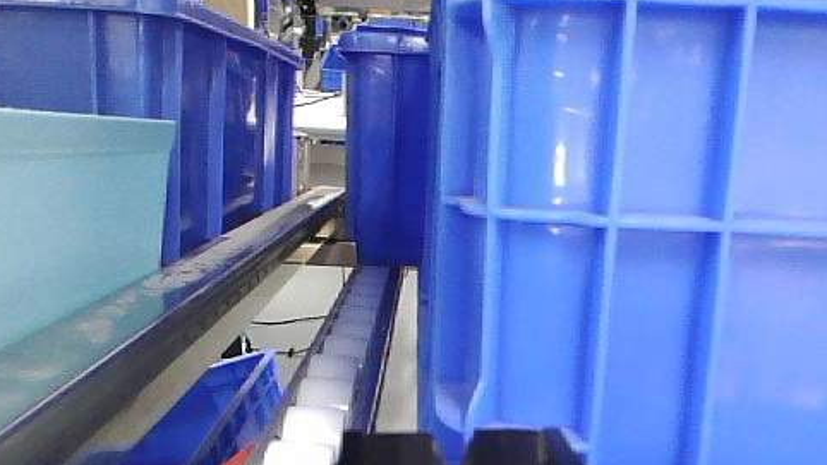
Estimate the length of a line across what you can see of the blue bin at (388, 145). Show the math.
True span ≈ 18.9 cm
Opposite edges: (384, 32), (393, 265)
Apparent span = sqrt((393 - 384)^2 + (265 - 32)^2) = 233 px
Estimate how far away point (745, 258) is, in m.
0.22
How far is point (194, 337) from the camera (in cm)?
45.1
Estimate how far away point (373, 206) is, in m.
0.65
